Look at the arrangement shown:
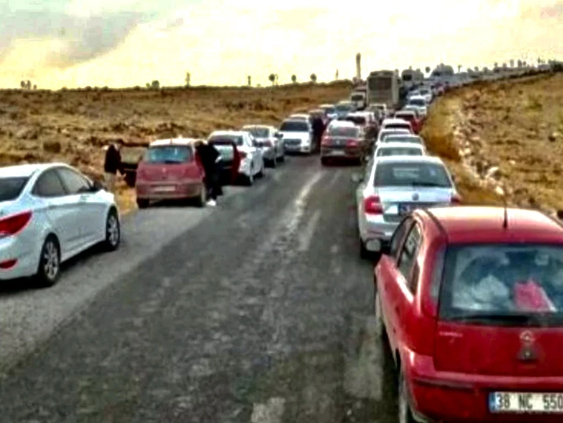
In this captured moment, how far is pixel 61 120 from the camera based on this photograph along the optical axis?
2208 inches

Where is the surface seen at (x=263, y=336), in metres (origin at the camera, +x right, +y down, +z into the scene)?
(-0.19, 1.31, 8.26)

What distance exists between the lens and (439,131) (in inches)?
1630

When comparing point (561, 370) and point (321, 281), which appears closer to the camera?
point (561, 370)

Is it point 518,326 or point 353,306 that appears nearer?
point 518,326

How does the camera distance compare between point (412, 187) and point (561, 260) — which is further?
point (412, 187)

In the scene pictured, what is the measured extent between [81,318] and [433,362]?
199 inches

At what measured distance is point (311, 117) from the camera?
142 feet

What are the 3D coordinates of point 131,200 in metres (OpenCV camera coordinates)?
(-3.92, -0.28, 20.77)

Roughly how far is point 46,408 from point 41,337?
201 centimetres

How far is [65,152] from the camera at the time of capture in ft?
113

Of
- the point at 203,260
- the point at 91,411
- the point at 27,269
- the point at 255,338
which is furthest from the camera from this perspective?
the point at 203,260

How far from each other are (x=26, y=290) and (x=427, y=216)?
6.23 meters

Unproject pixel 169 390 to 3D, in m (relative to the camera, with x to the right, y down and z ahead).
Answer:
(-0.96, 1.53, 6.75)

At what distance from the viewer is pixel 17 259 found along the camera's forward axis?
992 cm

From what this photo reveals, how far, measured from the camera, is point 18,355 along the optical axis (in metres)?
7.70

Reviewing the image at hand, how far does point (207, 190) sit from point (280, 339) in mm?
11952

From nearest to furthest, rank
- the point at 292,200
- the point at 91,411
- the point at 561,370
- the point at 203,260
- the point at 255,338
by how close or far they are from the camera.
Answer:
the point at 561,370, the point at 91,411, the point at 255,338, the point at 203,260, the point at 292,200

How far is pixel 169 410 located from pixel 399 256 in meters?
2.31

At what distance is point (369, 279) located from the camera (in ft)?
35.4

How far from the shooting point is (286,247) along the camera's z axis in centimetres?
1327

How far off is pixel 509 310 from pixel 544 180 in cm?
2356

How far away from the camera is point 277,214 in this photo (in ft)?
57.4
